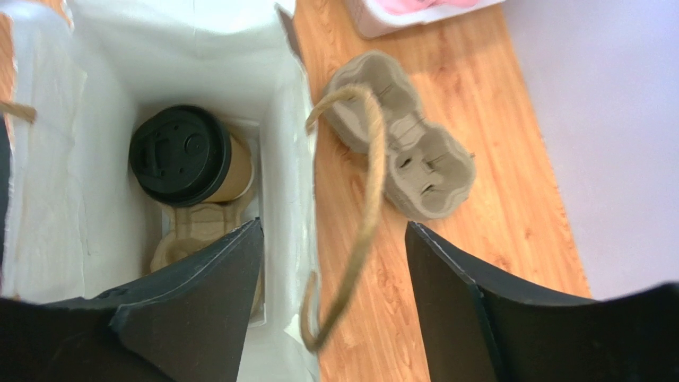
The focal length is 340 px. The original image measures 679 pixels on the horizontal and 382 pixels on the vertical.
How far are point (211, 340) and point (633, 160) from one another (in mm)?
566

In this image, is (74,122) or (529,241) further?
(529,241)

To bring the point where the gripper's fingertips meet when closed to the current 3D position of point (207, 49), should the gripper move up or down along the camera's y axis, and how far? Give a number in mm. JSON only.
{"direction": "up", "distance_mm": 106}

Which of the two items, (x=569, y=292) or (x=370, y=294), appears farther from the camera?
(x=569, y=292)

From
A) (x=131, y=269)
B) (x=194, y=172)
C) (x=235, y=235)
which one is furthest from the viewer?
(x=131, y=269)

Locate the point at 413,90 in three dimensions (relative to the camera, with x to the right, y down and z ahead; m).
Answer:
(0.095, -0.120, 0.414)

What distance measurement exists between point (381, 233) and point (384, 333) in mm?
129

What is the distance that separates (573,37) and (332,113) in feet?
1.236

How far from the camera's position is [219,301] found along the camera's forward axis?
96mm

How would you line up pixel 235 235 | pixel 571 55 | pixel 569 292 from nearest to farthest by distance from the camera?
1. pixel 235 235
2. pixel 571 55
3. pixel 569 292

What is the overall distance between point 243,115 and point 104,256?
15.4 cm

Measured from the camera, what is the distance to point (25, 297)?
15.7cm

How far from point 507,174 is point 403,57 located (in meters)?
0.244

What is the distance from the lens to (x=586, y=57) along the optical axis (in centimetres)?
47.2

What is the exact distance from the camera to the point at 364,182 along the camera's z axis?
0.463 meters

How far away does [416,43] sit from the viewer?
1.699ft

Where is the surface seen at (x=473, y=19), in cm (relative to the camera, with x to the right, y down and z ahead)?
(22.7, -27.9, 55.6)

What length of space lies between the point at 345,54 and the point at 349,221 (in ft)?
0.768

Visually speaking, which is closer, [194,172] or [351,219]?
[194,172]

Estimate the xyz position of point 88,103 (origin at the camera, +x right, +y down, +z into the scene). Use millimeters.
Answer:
(-147, -52, 202)

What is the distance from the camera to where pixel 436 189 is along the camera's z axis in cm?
43.5

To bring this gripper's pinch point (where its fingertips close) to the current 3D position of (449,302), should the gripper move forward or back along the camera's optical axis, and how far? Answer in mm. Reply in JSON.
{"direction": "back", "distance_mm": 56}

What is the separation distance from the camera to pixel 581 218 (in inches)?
21.17

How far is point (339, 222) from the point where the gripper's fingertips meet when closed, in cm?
29.7

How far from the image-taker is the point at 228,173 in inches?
11.68

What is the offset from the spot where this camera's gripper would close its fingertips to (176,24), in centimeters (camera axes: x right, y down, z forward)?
(-9.1, -11.3, 4.7)

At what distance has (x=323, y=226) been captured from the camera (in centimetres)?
43.9
